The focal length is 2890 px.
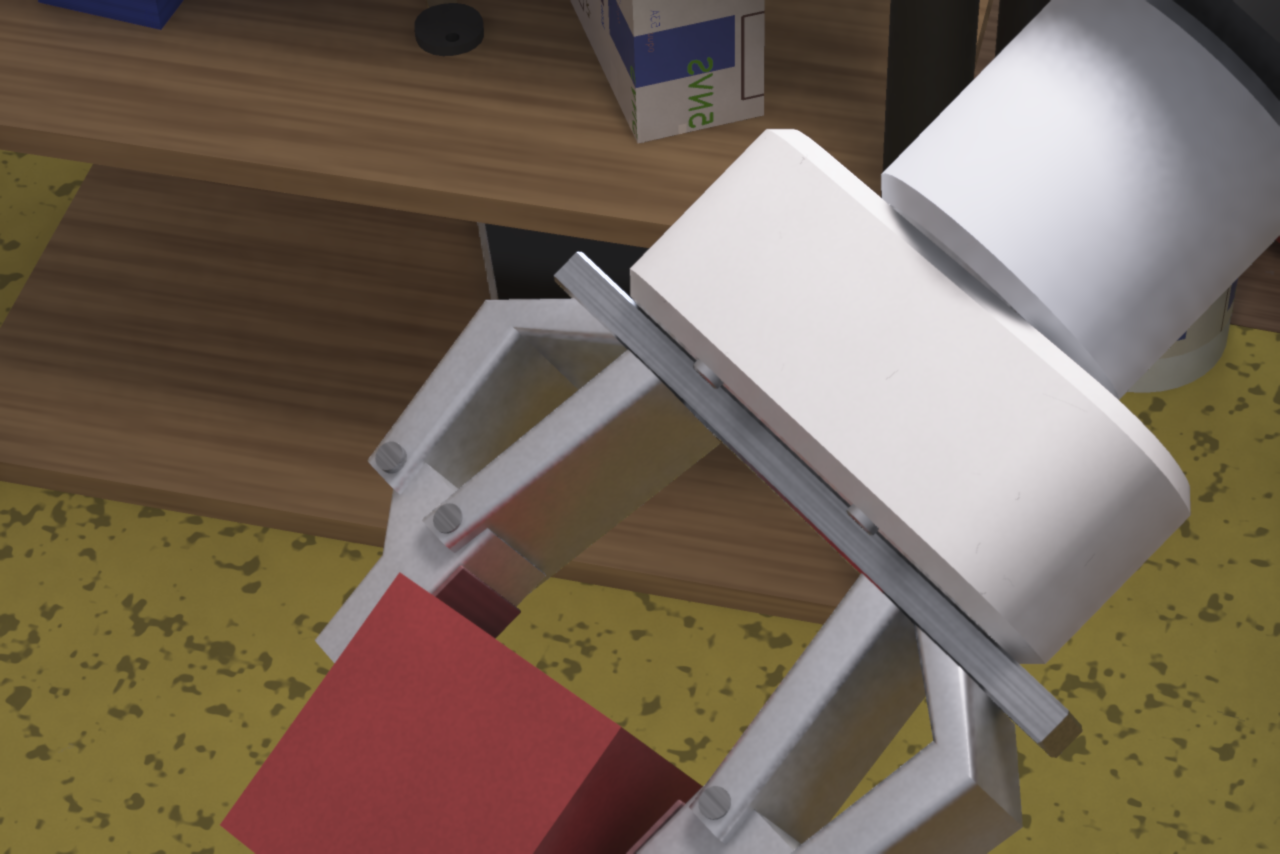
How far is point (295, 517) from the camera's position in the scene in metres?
0.879

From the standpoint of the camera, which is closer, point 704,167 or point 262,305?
point 704,167

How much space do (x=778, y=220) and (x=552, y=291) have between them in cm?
52.0

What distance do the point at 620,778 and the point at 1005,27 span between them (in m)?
0.612

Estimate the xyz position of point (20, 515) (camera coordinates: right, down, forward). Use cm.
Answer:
(-19.2, 2.7, 89.3)

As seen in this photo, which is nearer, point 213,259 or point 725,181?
point 725,181

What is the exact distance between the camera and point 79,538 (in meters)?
0.885

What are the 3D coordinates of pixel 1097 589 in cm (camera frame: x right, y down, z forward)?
(6.2, 2.2, 39.2)

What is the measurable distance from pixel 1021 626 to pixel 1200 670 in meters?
0.469

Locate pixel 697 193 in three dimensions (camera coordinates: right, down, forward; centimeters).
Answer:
(1.5, -6.1, 76.0)

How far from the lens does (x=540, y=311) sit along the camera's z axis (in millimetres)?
427

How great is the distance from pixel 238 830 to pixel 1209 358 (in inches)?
22.47

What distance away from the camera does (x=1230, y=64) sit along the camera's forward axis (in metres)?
0.391

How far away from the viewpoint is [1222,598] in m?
0.857

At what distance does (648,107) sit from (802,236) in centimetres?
36.1

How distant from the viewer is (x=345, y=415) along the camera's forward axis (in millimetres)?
905

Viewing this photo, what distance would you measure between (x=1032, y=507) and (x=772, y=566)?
18.76 inches

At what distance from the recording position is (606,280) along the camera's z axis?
43.5cm

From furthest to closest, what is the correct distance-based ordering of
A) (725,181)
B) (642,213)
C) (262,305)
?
(262,305), (642,213), (725,181)

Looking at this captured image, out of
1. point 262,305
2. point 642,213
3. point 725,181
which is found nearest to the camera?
point 725,181

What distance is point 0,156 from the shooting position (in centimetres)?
100.9

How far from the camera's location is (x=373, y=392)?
35.88 inches

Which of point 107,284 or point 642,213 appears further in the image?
point 107,284
